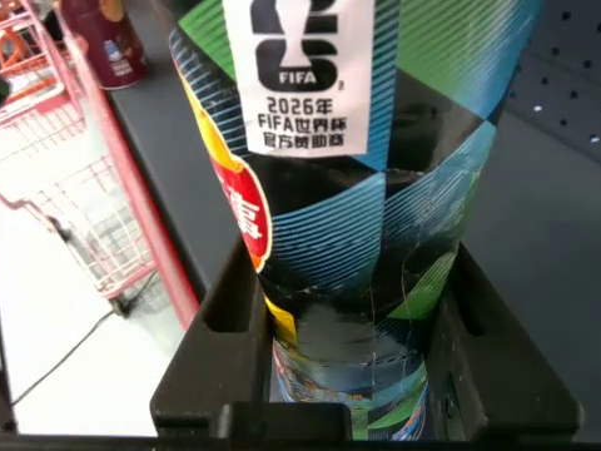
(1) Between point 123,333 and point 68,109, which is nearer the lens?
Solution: point 68,109
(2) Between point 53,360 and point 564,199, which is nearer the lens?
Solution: point 564,199
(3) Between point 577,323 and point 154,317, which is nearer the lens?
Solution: point 577,323
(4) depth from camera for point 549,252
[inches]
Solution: 10.2 inches
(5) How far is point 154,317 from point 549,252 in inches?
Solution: 52.4 inches
